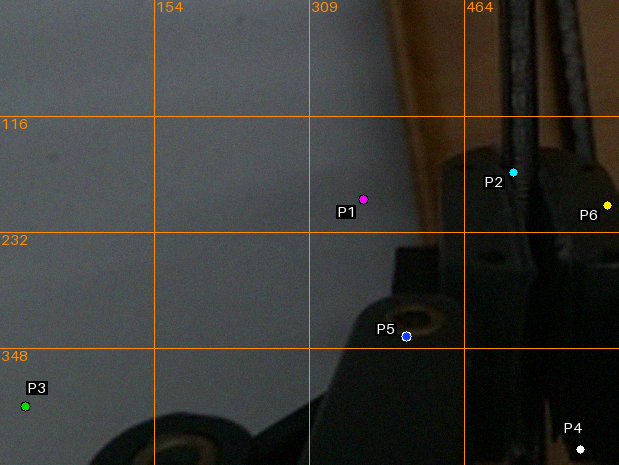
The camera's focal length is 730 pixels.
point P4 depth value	3.1 inches.
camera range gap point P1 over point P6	1.8 inches.
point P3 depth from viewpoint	4.6 inches.
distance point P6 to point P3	3.4 inches.
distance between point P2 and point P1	1.5 inches.
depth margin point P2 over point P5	1.1 inches.
